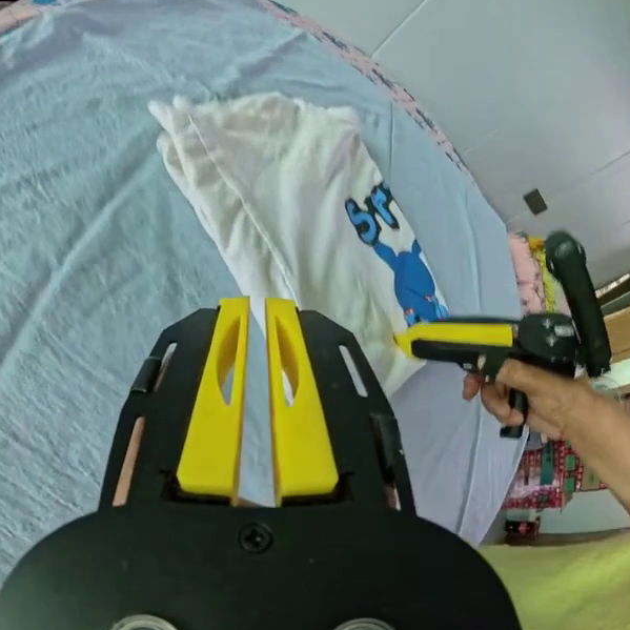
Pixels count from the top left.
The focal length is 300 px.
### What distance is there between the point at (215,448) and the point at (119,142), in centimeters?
28.3 cm

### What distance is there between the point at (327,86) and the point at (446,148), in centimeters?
55.0 cm

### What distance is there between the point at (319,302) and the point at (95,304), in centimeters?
19.2 cm

